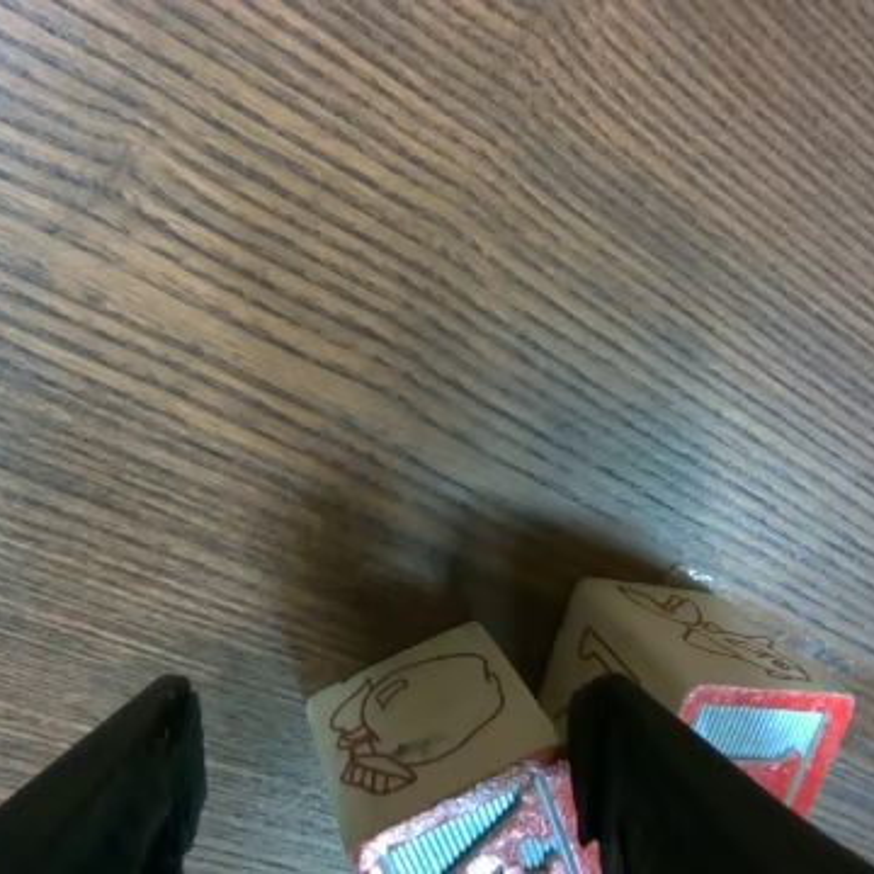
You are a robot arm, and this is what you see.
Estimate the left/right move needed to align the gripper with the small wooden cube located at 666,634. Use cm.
3.9 cm right.
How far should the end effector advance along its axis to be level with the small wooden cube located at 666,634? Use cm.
1.8 cm.
